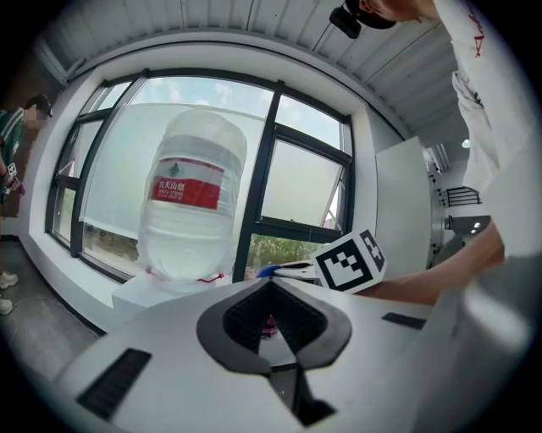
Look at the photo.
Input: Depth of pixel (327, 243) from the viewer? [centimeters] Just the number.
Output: 110.2
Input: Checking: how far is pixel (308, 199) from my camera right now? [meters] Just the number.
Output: 1.183
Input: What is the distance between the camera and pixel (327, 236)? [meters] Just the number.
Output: 1.050
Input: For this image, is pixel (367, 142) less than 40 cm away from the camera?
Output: No.
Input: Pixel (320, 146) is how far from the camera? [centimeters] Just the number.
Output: 109.3
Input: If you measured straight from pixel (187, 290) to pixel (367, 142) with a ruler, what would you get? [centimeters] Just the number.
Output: 167.3
